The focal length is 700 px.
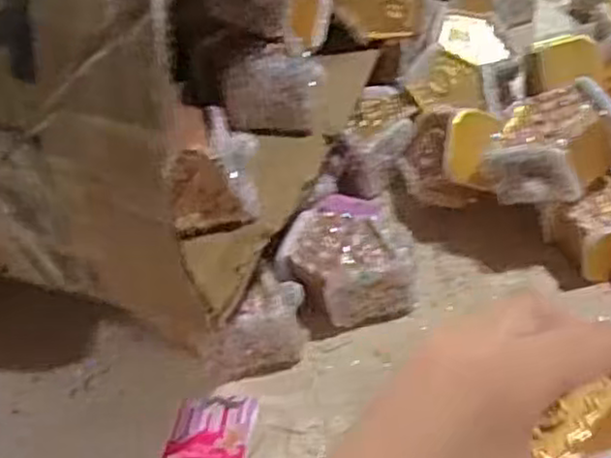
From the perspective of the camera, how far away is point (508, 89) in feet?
1.912

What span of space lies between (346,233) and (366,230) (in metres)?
0.013

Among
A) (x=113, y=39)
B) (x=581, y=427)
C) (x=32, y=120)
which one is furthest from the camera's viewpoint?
(x=32, y=120)

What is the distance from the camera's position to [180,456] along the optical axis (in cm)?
38.3

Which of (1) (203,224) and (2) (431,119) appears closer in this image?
(1) (203,224)

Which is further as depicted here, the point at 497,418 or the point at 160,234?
the point at 160,234

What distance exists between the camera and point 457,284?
1.447 ft

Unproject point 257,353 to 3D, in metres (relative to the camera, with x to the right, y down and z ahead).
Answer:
(-0.027, 0.072, 0.407)

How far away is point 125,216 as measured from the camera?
267mm

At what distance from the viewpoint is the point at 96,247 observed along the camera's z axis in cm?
29.8

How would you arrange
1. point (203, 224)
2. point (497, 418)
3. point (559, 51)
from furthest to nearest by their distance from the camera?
point (559, 51)
point (203, 224)
point (497, 418)

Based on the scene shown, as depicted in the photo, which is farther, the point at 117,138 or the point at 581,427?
the point at 117,138

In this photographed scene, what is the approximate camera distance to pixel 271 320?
38.9 centimetres

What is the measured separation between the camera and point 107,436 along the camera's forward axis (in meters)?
0.408

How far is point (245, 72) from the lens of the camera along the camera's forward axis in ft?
1.464

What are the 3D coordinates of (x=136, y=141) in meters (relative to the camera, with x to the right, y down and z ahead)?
(-0.055, -0.029, 0.243)

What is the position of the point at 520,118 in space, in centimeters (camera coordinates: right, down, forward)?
(13.4, -6.9, 42.2)

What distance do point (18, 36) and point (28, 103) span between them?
23 millimetres

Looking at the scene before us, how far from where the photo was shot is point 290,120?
0.455 m

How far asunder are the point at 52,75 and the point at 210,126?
0.438 ft

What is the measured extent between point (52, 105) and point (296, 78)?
206 millimetres

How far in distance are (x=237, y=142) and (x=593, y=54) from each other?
0.286 meters

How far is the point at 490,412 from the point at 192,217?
0.814 ft
